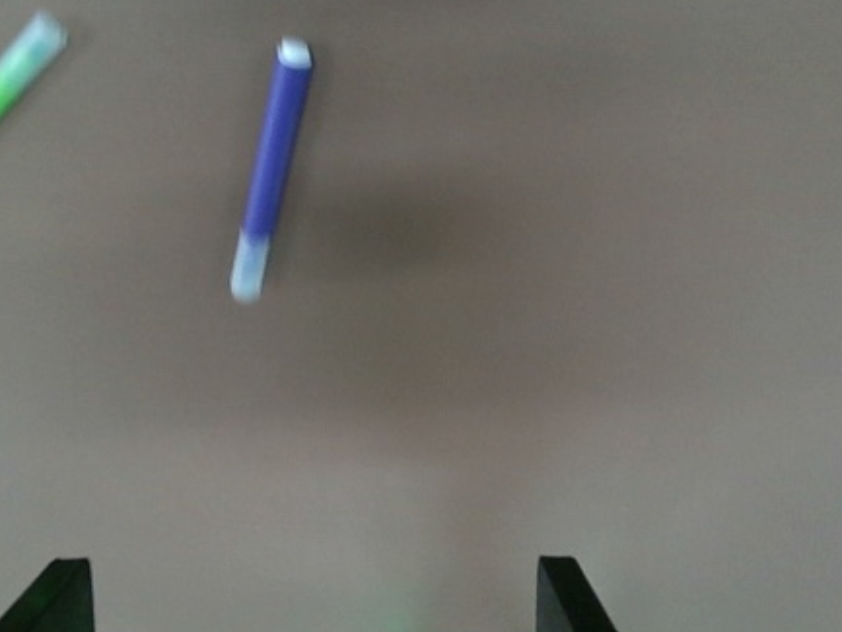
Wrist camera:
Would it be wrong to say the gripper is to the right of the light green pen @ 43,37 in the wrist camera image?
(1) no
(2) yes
1

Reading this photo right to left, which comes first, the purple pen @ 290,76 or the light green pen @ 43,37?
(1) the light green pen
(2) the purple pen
2

